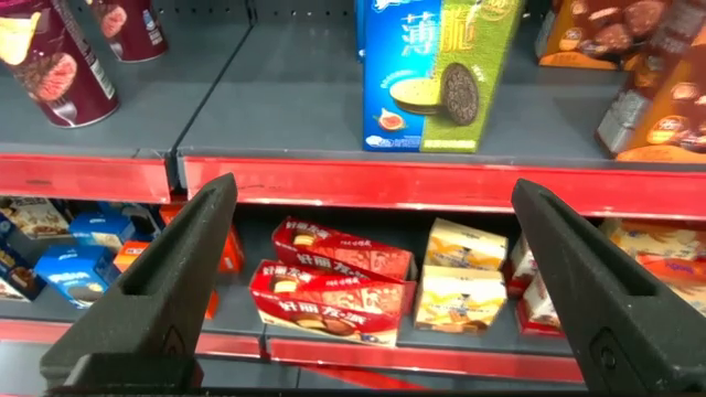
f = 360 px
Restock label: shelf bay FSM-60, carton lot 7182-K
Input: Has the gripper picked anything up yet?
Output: No, its jaws are open and nothing is held between them.
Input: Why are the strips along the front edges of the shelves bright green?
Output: They're red, not green.
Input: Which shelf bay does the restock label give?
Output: FSM-60
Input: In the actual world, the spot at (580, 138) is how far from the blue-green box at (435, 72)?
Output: 16.3 cm
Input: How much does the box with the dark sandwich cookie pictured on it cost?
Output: I can't tell its price from the photo.
